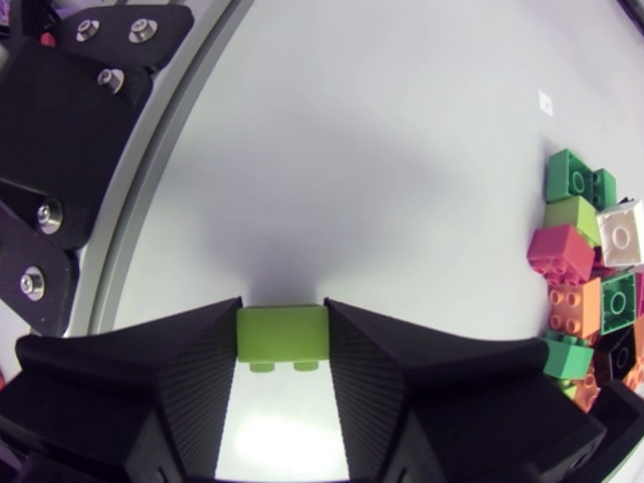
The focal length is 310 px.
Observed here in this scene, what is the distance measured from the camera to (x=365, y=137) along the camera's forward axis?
147 mm

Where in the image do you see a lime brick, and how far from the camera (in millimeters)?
(282,336), 95 millimeters

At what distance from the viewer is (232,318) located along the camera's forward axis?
0.293 ft

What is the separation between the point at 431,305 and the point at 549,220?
3.81 inches

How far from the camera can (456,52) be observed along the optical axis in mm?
160

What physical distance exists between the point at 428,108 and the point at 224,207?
122 mm

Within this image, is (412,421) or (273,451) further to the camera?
(273,451)

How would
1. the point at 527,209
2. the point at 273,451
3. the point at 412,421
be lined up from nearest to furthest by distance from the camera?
the point at 412,421 < the point at 273,451 < the point at 527,209

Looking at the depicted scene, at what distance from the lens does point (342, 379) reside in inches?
3.24

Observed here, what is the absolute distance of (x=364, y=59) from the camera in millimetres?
151

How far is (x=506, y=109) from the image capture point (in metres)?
0.160

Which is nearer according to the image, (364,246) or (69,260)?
(69,260)

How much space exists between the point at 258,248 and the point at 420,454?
115mm

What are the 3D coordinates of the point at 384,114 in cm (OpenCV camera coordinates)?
(3.4, -6.6, 14.9)

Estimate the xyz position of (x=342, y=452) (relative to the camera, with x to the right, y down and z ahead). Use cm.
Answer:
(1.4, 11.1, 13.3)

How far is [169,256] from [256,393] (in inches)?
3.08

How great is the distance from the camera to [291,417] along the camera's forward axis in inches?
5.20

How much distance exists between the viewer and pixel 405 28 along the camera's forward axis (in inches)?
6.19
